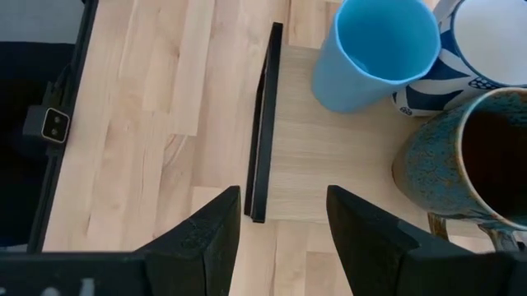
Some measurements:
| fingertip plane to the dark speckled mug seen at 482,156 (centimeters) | 13.7 |
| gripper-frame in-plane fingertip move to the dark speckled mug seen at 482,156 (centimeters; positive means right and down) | [+19.8, +3.8] |
